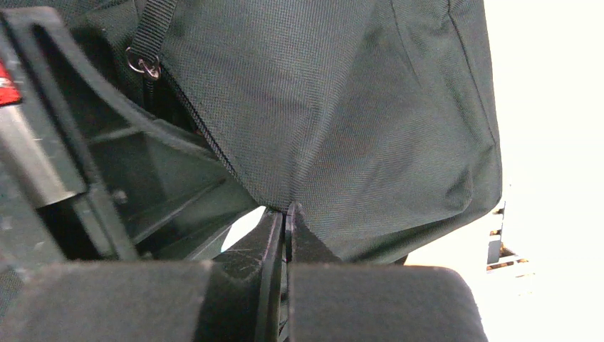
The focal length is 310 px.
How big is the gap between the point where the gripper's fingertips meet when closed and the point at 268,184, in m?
0.02

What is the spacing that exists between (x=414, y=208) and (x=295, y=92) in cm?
14.2

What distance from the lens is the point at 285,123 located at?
0.17m

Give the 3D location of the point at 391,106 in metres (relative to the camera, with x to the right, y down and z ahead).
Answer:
(0.069, -0.047, 0.229)

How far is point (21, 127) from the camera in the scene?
3.16 inches

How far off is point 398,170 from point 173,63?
168 mm

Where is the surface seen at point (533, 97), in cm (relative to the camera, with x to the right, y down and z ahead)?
(25.9, -7.9, 33.5)

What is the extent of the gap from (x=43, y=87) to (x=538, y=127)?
43.3 cm

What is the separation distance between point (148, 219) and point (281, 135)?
78 millimetres

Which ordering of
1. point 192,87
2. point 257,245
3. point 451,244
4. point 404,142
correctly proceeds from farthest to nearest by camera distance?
point 451,244 > point 404,142 > point 192,87 > point 257,245

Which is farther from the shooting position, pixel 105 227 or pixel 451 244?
pixel 451 244

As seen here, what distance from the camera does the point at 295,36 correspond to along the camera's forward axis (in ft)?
0.55

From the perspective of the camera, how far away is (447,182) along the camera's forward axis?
272mm

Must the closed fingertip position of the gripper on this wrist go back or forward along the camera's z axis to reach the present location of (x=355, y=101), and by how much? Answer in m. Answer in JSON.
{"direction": "forward", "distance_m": 0.058}

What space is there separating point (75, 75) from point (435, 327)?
11.8cm

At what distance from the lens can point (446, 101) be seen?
0.27 metres

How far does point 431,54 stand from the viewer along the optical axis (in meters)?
0.26

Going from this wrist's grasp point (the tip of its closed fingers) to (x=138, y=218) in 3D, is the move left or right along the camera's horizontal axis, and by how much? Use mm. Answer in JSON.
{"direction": "left", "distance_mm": 59}

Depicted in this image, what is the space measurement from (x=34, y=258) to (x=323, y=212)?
0.13 meters

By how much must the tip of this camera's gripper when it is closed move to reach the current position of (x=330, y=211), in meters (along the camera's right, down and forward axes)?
(0.025, 0.007, 0.038)

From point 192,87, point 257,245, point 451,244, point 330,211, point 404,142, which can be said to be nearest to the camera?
point 257,245

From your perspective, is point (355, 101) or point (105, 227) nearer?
point (105, 227)

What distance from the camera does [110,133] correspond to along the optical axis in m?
0.11

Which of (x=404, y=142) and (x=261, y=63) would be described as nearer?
(x=261, y=63)

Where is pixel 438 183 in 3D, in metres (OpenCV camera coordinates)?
(0.120, 0.012, 0.264)

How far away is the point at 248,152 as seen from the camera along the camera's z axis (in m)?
0.15

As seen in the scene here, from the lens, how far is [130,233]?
11.6 cm
